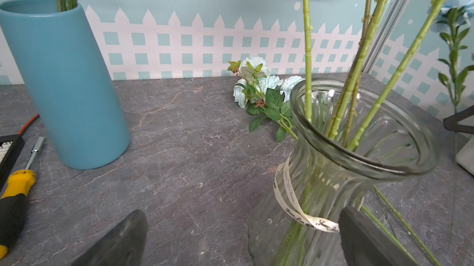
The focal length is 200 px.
Question: How much up-down offset separates the blue vase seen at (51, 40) from the TCP's approach line in the tool frame? In centimeters, please. Return JSON. Positive means up.
Answer: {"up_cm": 5.3}

Question: how far is the blue vase off the gripper centerline, left or right? In centimeters, please. Return JSON. Count right as positive.
Answer: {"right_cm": -20.1}

Question: Along the tool's pointing axis, how far past the tip is the blue vase? In centimeters, please. Return JSON.
Answer: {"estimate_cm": 15.4}

